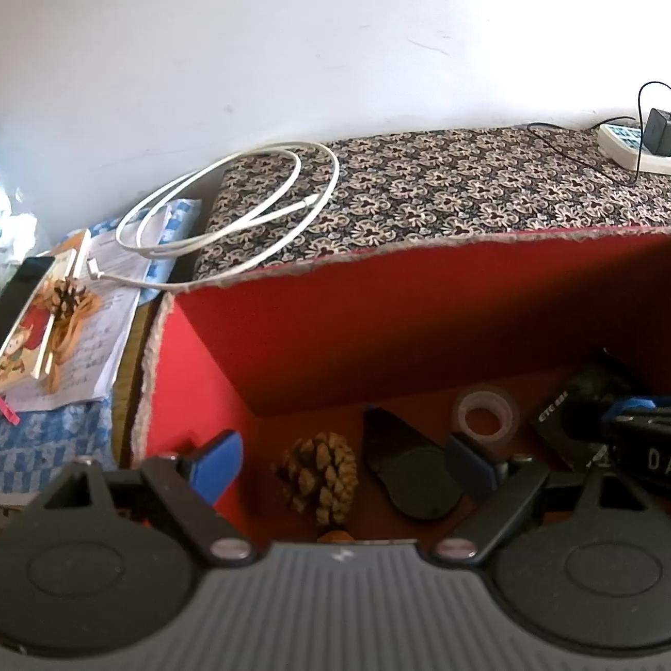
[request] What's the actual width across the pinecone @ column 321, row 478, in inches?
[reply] 1.7
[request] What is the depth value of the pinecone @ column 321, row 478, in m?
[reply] 0.181
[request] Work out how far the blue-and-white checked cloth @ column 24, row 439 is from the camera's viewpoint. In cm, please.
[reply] 27.9
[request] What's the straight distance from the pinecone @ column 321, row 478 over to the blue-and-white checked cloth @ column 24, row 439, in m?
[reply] 0.332
